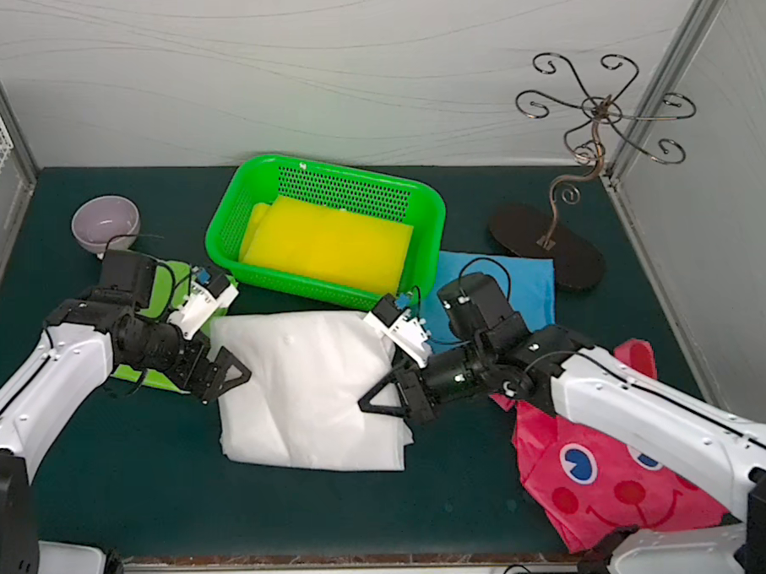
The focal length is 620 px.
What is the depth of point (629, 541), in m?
0.663
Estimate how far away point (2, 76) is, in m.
1.084
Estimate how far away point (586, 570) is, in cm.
68.6
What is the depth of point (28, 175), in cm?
123.9
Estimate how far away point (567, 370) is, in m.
0.584
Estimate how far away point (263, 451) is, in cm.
84.3
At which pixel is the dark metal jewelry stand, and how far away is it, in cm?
(557, 246), 109.7 cm
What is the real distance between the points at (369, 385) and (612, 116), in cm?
50.9
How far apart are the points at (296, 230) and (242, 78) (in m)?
0.292
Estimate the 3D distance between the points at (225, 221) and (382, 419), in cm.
45.3
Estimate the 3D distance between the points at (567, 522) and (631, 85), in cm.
61.2
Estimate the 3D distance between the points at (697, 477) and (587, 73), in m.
0.607
